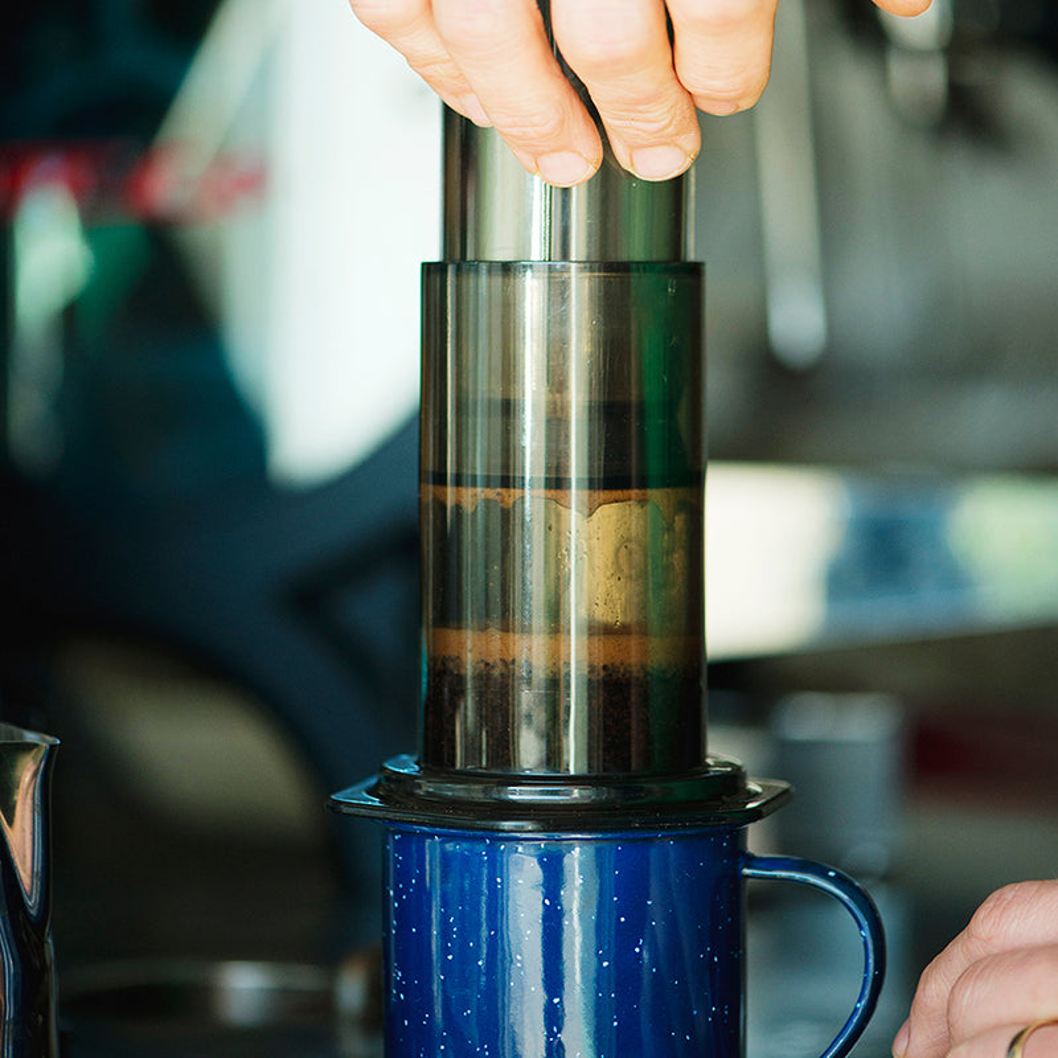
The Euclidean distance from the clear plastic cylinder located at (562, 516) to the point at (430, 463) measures 0.038 metres.
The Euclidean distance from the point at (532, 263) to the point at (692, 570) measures 0.081 metres.
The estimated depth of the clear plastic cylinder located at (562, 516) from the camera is 0.616 metres.
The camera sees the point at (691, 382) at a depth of 0.633 metres.
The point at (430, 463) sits 0.635 metres from the camera.
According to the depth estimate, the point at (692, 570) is 0.633 metres from the camera.
